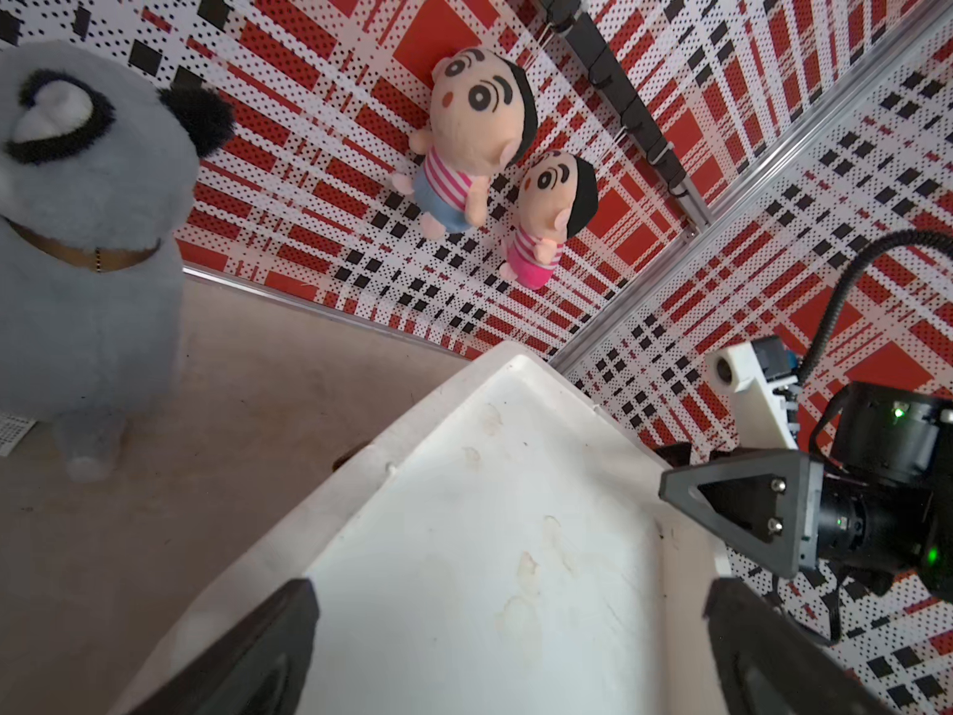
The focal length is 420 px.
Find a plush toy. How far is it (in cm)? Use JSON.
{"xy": [78, 147], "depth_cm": 22.3}
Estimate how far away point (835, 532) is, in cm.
27.5
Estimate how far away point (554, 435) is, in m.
0.296
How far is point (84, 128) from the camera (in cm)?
21.7
